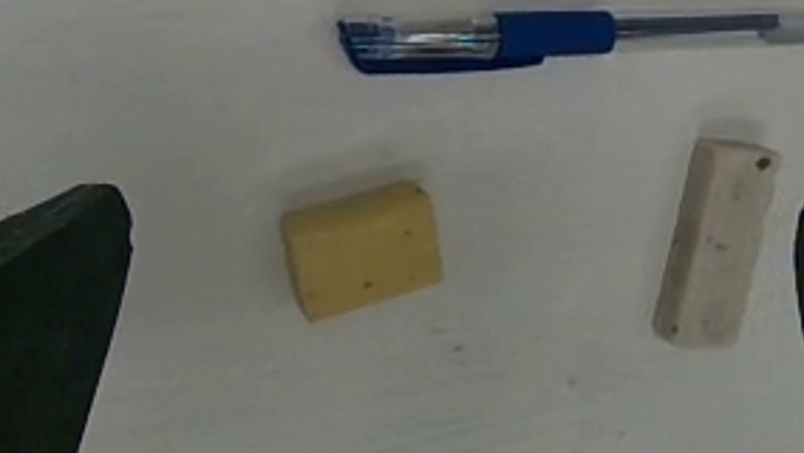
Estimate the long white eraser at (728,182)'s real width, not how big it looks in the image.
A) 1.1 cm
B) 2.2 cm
B)

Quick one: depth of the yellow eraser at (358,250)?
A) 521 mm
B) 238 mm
B)

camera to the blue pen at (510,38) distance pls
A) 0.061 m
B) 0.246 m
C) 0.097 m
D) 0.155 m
B)

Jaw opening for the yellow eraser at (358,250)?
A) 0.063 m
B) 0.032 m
B)

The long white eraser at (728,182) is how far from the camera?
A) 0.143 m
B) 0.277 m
B)

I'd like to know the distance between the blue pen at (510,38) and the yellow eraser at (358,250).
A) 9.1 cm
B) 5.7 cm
B)

